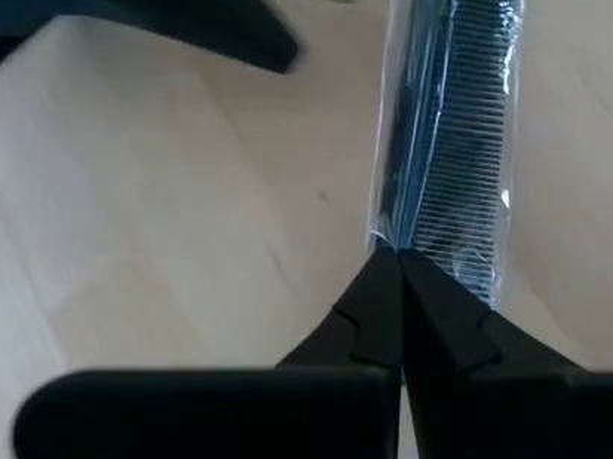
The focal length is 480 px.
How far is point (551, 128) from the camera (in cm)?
13.5
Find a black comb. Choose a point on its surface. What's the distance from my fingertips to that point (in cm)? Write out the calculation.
Where the fingertips would meet: pixel (401, 270), depth ≈ 10.9 cm
Black comb: pixel (441, 201), depth ≈ 12.6 cm
Forward = object depth - fingertip depth = 12.6 - 10.9 = 1.7 cm
Right of the fingertips ≈ 1.2 cm
Down from the fingertips ≈ -1.5 cm
Total distance = √(forward² + right² + down²) = √(1.7² + 1.2² + (-1.5)²) = 2.6 cm
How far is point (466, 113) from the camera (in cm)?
13.0
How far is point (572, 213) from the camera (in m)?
0.131
